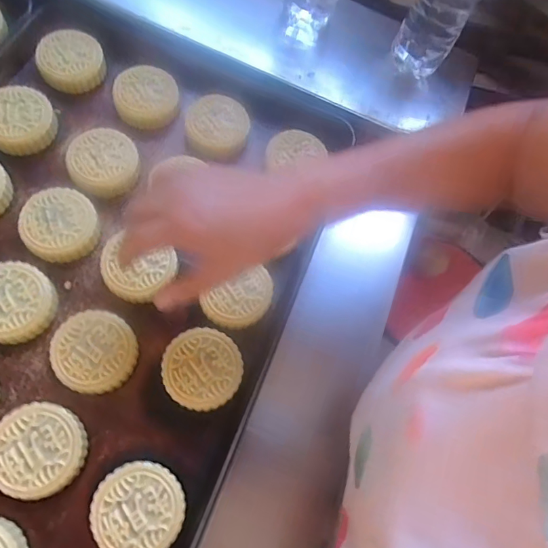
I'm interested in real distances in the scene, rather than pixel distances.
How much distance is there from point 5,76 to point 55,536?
463mm

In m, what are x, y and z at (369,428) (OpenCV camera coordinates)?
(0.068, 0.111, 0.324)

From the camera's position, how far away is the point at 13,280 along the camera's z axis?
407mm

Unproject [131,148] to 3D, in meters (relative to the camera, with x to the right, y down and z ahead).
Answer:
(-0.149, -0.132, 0.475)

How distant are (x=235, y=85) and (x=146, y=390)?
348 millimetres

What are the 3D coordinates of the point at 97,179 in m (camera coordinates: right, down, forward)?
(-0.177, -0.095, 0.454)

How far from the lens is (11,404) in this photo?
39.4 centimetres

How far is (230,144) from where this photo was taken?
501mm

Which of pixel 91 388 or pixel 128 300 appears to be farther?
pixel 128 300

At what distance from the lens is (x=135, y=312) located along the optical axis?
1.434ft

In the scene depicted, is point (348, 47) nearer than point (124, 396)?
No

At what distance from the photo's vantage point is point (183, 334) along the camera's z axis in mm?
413

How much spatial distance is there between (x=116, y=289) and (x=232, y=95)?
0.863 feet

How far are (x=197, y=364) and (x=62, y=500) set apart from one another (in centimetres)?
15.5

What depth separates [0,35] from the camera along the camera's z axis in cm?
51.3

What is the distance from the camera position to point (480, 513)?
8.17 inches

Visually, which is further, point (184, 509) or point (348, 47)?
point (348, 47)

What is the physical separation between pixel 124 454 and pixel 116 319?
118mm

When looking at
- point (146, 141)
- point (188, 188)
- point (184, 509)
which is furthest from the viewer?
point (146, 141)

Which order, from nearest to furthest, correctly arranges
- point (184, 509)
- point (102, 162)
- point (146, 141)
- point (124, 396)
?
point (184, 509)
point (124, 396)
point (102, 162)
point (146, 141)

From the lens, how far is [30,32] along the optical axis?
0.505m

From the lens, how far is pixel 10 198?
449 mm
